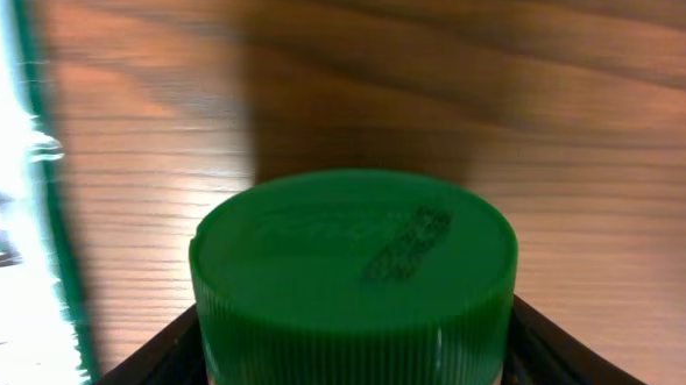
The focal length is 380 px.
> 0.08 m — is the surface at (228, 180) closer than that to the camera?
no
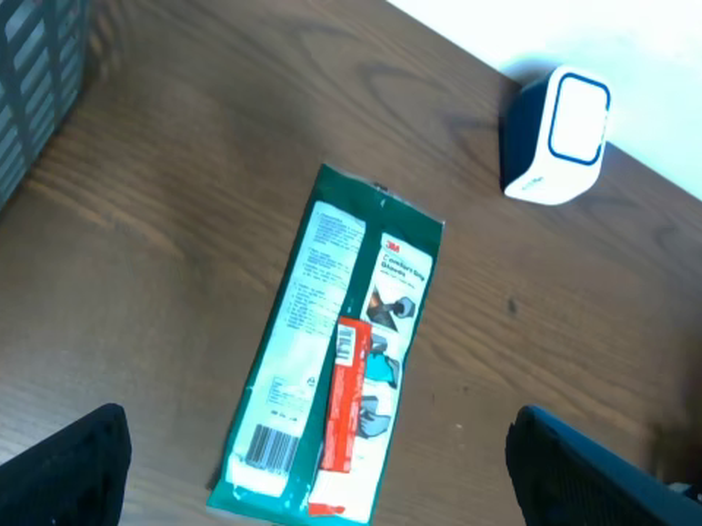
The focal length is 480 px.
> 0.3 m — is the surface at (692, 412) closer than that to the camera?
no
